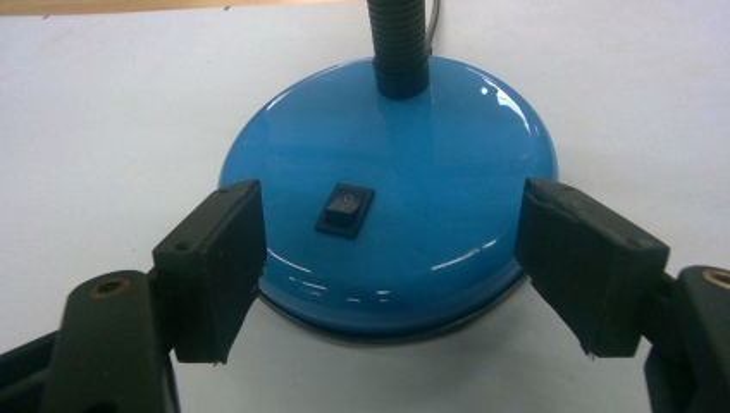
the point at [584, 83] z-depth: 8 in
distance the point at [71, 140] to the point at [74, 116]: 1 in
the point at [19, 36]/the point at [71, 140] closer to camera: the point at [71, 140]
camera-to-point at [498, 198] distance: 5 in
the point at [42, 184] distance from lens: 8 in
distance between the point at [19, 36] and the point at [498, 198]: 17 in
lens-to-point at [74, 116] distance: 10 in
